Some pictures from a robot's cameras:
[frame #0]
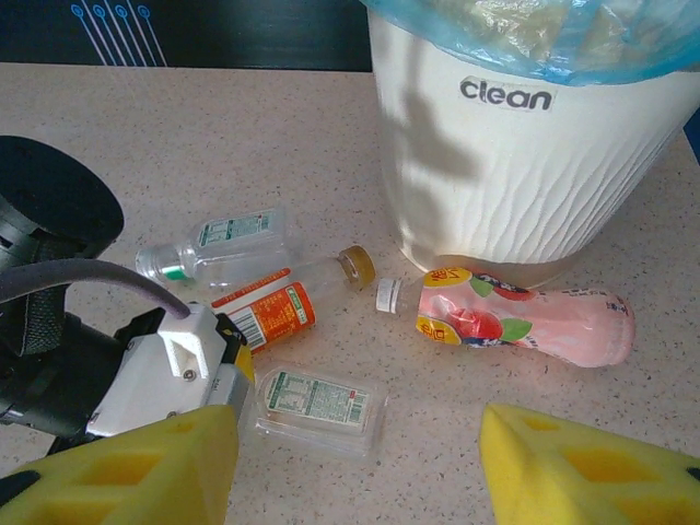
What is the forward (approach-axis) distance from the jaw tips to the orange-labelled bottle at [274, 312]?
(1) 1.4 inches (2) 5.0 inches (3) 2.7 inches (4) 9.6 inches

(4)

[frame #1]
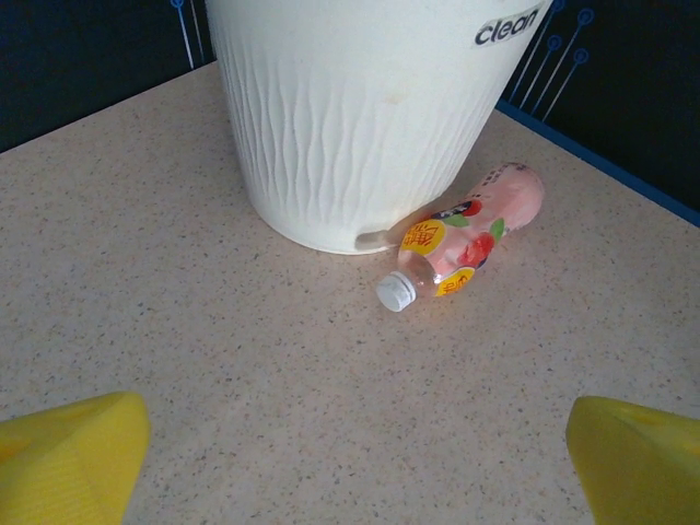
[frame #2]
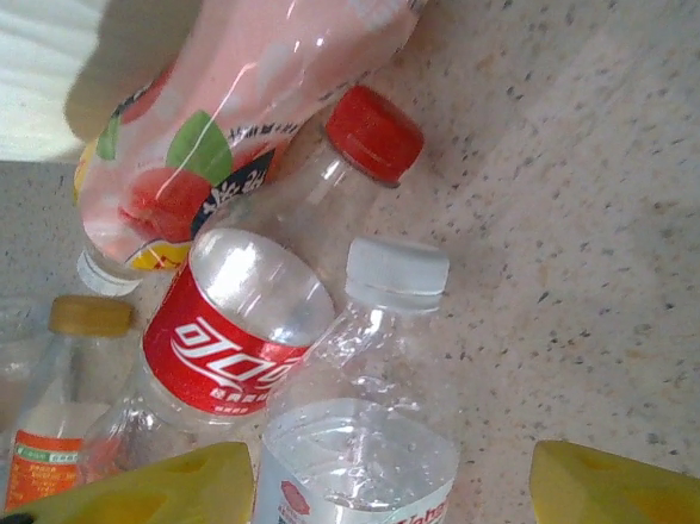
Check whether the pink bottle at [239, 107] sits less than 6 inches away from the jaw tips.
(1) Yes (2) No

(1)

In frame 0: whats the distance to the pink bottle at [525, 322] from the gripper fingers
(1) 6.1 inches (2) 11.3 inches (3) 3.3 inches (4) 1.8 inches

(2)

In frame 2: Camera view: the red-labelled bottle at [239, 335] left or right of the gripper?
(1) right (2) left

(2)

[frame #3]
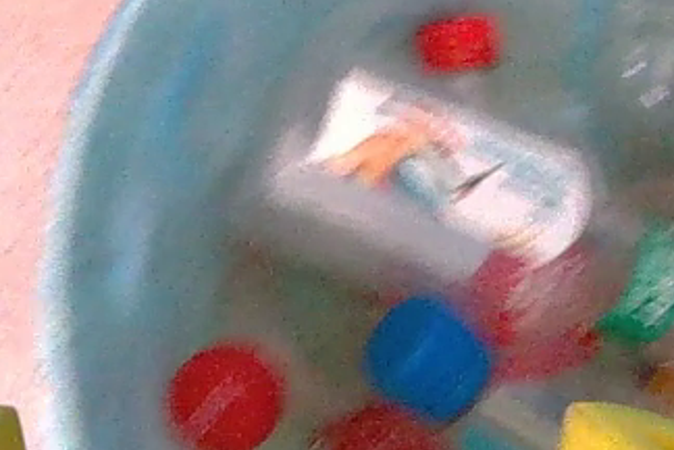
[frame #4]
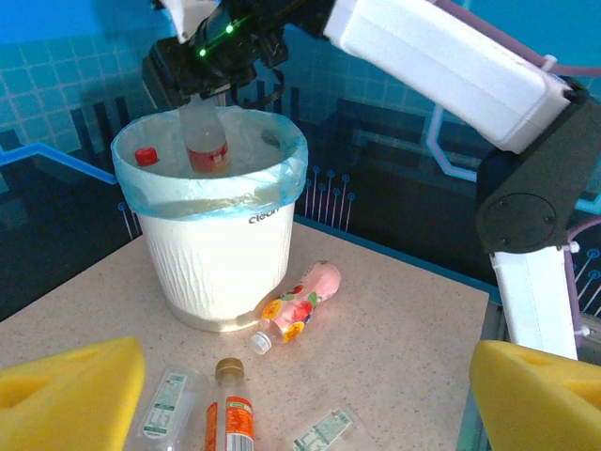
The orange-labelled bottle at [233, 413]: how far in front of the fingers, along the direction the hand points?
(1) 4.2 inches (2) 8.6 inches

(2)

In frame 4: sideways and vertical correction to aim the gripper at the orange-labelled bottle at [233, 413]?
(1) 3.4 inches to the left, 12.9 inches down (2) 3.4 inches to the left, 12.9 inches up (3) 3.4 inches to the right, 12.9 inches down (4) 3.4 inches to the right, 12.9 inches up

(1)

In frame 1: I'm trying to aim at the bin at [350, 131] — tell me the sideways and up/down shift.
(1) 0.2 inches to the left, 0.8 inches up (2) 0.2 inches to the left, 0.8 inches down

(1)

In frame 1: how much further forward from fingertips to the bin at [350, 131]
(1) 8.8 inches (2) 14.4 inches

(1)

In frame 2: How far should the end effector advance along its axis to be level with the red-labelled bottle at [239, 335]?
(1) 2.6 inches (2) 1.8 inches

(1)

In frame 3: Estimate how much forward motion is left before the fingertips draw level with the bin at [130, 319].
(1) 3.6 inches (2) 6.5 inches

(1)

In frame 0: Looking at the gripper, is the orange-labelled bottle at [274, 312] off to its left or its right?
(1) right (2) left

(2)

